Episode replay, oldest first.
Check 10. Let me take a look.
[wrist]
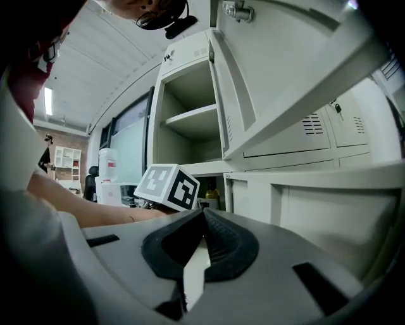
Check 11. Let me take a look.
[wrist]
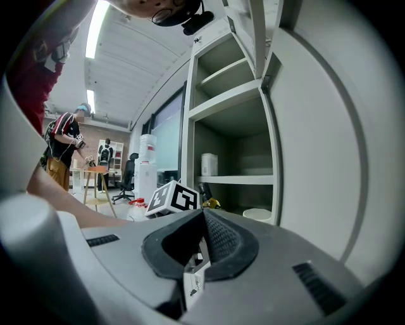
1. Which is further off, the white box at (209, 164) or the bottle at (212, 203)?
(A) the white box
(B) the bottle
A
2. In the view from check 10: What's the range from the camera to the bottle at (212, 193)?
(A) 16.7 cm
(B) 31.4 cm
B
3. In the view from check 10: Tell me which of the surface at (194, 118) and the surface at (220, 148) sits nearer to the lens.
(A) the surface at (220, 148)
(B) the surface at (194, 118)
B
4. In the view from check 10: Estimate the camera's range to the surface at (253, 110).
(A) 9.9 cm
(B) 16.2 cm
A
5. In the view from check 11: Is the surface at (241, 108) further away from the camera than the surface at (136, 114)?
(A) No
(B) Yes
A
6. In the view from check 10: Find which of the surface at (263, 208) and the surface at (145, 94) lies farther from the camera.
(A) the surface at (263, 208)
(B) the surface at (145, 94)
B
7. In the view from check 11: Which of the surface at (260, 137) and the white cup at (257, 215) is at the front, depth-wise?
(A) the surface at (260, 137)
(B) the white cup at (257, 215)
B
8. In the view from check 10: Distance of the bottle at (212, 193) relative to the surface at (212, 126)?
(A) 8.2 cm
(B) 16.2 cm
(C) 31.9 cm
C
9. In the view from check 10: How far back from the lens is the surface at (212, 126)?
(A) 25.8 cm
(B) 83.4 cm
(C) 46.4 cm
C
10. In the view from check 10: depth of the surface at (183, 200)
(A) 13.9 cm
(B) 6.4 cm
A
